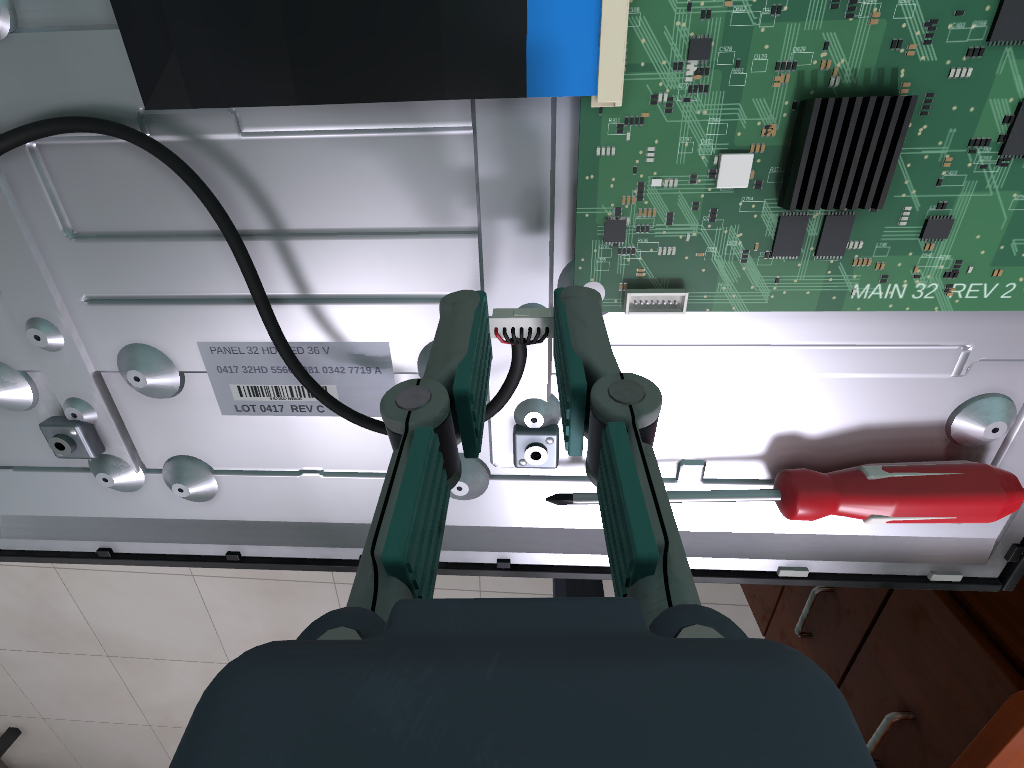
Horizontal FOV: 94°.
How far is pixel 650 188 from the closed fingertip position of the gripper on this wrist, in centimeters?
7.2

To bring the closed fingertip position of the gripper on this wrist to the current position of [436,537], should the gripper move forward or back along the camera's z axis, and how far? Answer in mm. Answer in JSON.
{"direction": "back", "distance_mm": 36}

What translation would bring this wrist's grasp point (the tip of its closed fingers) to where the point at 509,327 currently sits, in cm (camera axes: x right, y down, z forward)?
(-0.3, -0.8, 1.0)

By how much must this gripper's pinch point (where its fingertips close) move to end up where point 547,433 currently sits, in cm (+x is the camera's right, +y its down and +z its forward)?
(1.2, 3.0, 6.8)

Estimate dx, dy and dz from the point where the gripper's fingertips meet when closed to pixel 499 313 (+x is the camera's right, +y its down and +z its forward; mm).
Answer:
(-7, -13, 13)

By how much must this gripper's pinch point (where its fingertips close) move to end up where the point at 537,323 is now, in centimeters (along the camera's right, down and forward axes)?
(0.5, -0.9, 0.9)

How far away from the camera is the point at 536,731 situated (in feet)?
0.152

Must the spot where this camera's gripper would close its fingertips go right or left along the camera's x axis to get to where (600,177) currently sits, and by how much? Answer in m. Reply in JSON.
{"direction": "right", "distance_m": 0.026}

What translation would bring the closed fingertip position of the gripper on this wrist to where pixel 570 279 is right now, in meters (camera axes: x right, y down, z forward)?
(0.019, -0.030, 0.042)

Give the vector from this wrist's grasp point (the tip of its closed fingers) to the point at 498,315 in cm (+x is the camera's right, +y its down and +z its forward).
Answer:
(-0.7, -1.2, 1.1)

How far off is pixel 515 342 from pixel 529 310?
0.011 meters

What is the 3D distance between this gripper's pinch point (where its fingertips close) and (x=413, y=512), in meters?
0.064

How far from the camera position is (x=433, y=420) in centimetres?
10.0

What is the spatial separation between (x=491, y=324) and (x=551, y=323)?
0.018 metres

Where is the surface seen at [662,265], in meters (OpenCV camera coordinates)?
(0.053, -0.041, 0.168)

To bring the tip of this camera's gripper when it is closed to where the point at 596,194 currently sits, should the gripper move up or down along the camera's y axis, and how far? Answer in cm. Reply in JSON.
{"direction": "up", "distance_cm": 5.4}

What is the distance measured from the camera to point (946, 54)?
137 millimetres

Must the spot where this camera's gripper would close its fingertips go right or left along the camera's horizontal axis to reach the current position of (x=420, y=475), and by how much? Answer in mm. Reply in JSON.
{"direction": "left", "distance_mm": 20}

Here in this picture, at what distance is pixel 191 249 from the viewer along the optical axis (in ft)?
0.603
